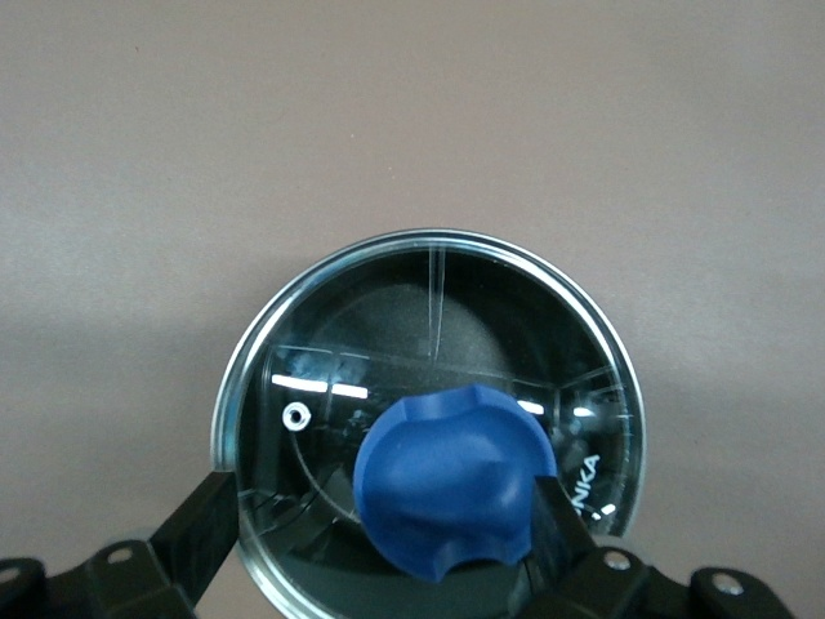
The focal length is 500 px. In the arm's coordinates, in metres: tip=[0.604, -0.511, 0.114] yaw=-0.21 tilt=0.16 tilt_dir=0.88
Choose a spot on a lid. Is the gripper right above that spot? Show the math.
Lid: at (417, 312)
Where the gripper would land: (385, 504)
Gap right in the picture ≈ 0.020 m
Gap up in the picture ≈ 0.069 m
Picture right, in the arm's axes = (cos(yaw), sin(yaw)) = (cos(-0.21), sin(-0.21)) = (0.978, -0.208)
Picture up, in the arm's axes = (-sin(yaw), cos(yaw)) = (0.208, 0.978)
Move = gap right × picture right + gap up × picture up = 0.020 × (0.978, -0.208) + 0.069 × (0.208, 0.978) = (0.034, 0.063) m
Target = tip + move = (0.604, -0.511) + (0.034, 0.063) = (0.638, -0.448) m
Distance to move = √(0.034² + 0.063²) = 0.072 m
Lined up (within 0.02 m)? 0.072 ≥ 0.02, so no
